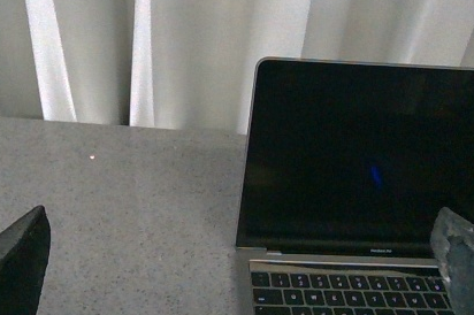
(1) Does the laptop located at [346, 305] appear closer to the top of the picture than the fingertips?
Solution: no
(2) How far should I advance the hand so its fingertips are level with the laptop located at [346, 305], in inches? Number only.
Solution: 8
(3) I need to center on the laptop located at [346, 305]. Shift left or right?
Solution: right
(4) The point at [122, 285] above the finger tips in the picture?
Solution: no
